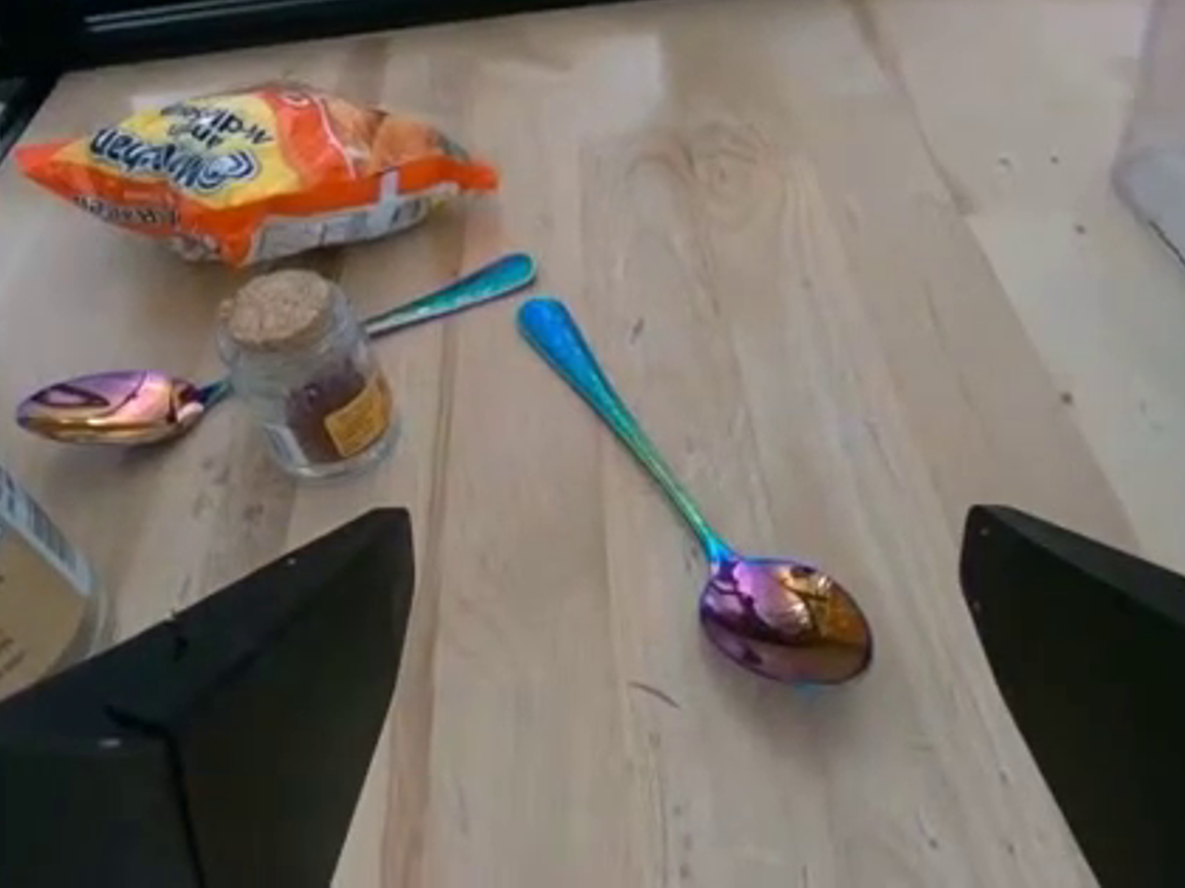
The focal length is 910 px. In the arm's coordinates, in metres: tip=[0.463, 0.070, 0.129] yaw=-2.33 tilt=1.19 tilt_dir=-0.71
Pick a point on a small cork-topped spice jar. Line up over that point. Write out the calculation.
Small cork-topped spice jar: at (300, 367)
Spot straight below the gripper: below the image
Gap right in the image ≈ -0.101 m
Gap up in the image ≈ 0.118 m
Image right, in the arm's axes = (cos(yaw), sin(yaw)) = (cos(-2.33), sin(-2.33)) = (-0.688, -0.725)
Image up, in the arm's axes = (-sin(yaw), cos(yaw)) = (0.725, -0.688)
Move = gap right · image right + gap up · image up = -0.101 · (-0.688, -0.725) + 0.118 · (0.725, -0.688) = (0.155, -0.008) m
Goal = tip + move = (0.463, 0.070) + (0.155, -0.008) = (0.618, 0.062) m
Length of the move = √(0.155² + (-0.008)²) = 0.155 m
Lined up to begin with (within 0.02 m)? 0.155 ≥ 0.02, so no
